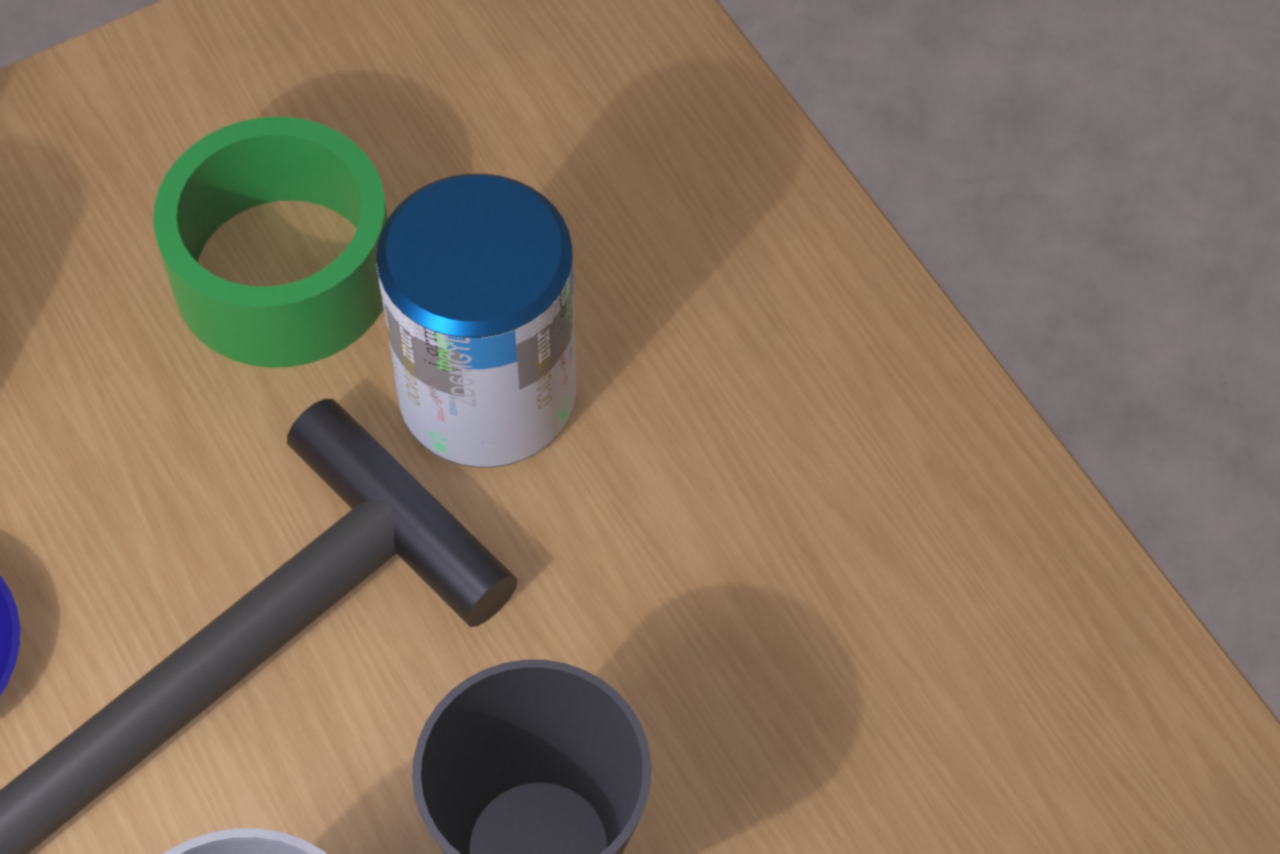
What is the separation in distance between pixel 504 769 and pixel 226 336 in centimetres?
22.4

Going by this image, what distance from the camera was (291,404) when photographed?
937 mm

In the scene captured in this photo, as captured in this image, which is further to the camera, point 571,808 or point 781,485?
point 781,485

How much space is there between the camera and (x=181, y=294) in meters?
0.927

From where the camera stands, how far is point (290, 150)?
37.59 inches

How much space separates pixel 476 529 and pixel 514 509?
1.8 centimetres

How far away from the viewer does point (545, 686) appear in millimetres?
798

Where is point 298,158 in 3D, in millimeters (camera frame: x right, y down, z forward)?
(-146, -115, 959)

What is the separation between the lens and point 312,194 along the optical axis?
98.1 cm

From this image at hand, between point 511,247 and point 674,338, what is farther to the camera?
point 674,338

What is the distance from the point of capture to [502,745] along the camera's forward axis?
0.825 m

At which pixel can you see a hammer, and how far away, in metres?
[266,619], 0.863 metres

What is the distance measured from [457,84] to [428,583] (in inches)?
10.11

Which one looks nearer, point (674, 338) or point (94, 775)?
point (94, 775)

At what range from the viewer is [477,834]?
0.843 m

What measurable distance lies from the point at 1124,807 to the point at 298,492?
350mm

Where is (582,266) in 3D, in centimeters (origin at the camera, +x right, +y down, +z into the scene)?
(-2.5, -6.9, 97.3)

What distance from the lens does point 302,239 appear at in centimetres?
97.8
